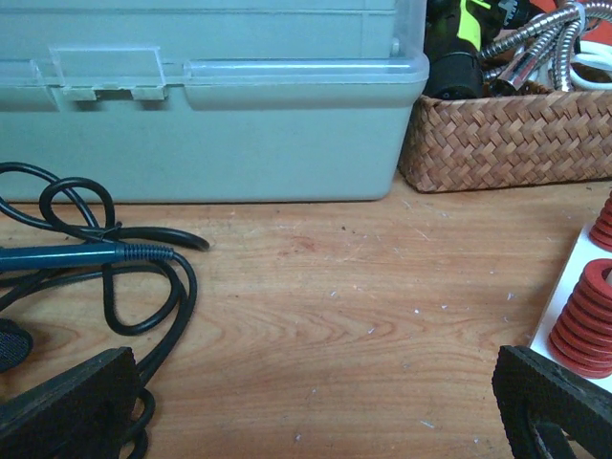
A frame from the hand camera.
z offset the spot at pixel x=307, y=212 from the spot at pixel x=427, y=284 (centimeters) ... 7
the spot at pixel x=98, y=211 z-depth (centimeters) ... 32
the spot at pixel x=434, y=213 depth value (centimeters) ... 32
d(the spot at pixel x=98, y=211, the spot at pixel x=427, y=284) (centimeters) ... 28
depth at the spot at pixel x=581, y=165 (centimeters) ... 33
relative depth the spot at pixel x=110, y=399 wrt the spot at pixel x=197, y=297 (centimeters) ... -16
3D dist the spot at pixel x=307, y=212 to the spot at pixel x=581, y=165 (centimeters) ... 25
